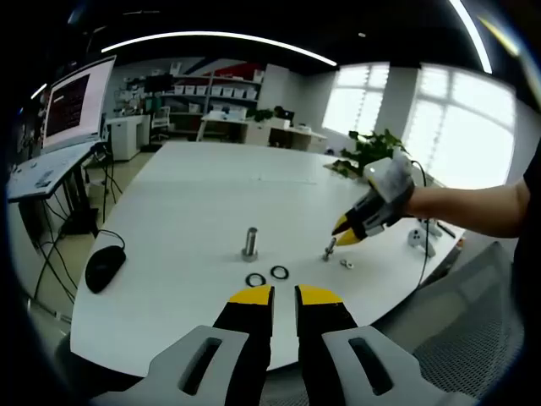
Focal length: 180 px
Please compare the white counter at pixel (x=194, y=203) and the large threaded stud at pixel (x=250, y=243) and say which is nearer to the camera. The large threaded stud
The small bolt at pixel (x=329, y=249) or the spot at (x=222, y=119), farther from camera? The spot at (x=222, y=119)
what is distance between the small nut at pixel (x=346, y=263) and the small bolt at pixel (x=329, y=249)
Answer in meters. 0.064 m
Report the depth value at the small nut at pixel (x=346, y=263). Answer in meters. 0.372 m
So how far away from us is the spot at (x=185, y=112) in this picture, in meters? 4.078 m
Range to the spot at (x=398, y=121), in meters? 2.251 m
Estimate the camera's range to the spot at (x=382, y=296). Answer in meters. 0.298 m
